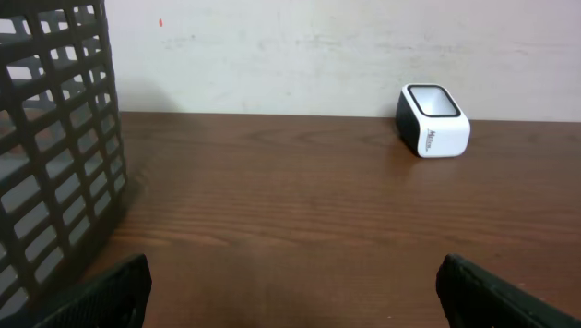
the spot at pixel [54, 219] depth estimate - 227mm.
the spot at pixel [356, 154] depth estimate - 491mm.
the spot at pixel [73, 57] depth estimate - 247mm.
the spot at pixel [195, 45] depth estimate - 548mm.
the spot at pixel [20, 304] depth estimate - 209mm.
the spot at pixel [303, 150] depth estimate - 501mm.
